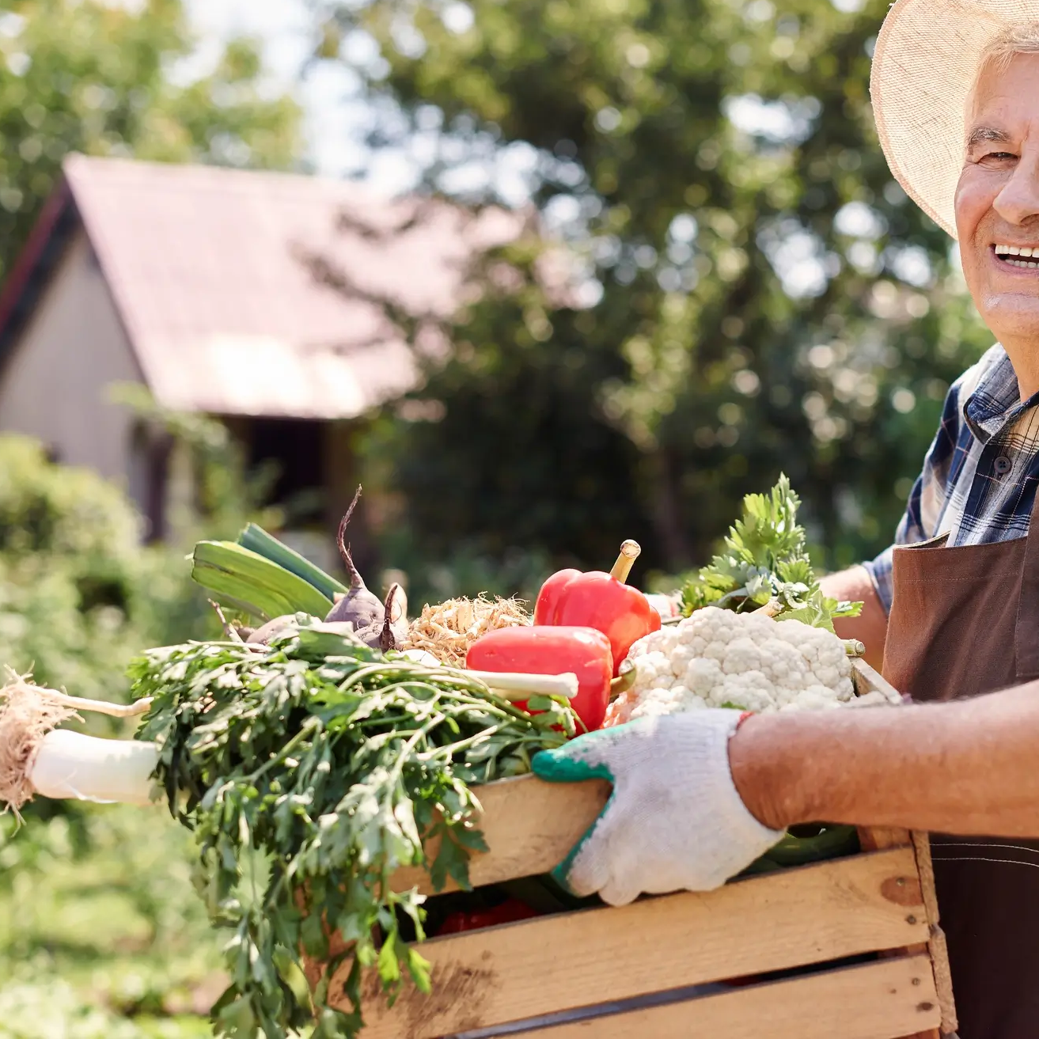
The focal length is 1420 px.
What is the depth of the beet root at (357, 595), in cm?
214.6
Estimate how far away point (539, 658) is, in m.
1.979
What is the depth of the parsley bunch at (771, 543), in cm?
242.2
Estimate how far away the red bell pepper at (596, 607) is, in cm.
228.1
